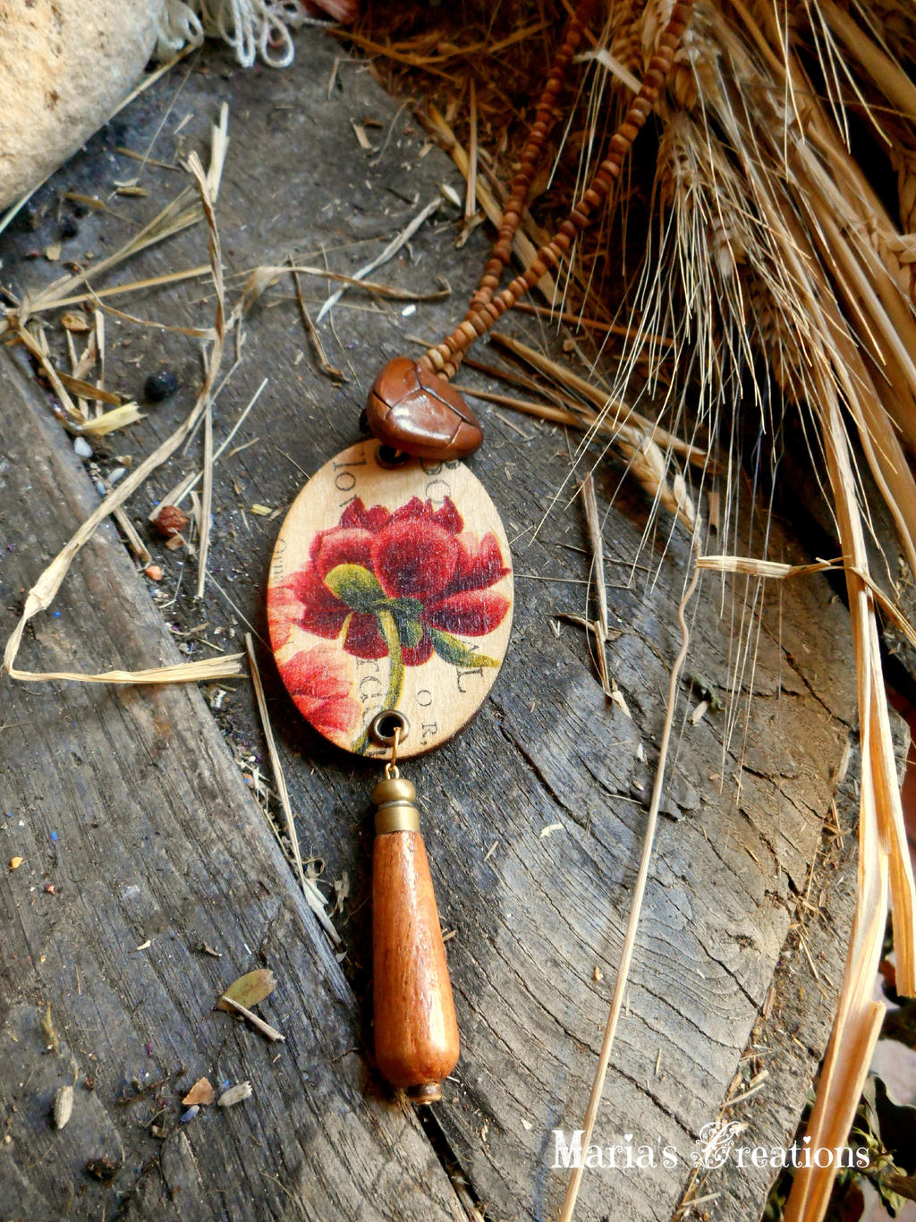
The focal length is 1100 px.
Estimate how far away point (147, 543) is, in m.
0.18
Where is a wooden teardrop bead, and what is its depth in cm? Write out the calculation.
Location: (410, 971)
Edges: (397, 831), (421, 1100)
Apparent size = √((421 − 397)² + (1100 − 831)²) = 270 px
Real size ≈ 3.7 cm
Depth = focal length × real size / apparent size = 1100 × 3.7 / 270 = 15.1 cm
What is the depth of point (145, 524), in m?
0.18
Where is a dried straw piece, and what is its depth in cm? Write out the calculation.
Location: (284, 801)
Edges: (246, 633), (331, 944)
Apparent size = √((331 − 246)² + (944 − 633)²) = 322 px
Real size ≈ 4.8 cm
Depth = focal length × real size / apparent size = 1100 × 4.8 / 322 = 16.4 cm
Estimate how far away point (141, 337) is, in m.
0.20
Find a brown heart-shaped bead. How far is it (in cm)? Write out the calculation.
Location: (420, 413)
Edges: (373, 383), (478, 449)
Apparent size = √((478 − 373)² + (449 − 383)²) = 124 px
Real size ≈ 2.0 cm
Depth = focal length × real size / apparent size = 1100 × 2.0 / 124 = 17.7 cm
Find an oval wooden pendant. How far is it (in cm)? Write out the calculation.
Location: (390, 598)
Edges: (377, 441), (383, 754)
Apparent size = √((383 − 377)² + (754 − 441)²) = 313 px
Real size ≈ 5.0 cm
Depth = focal length × real size / apparent size = 1100 × 5.0 / 313 = 17.6 cm
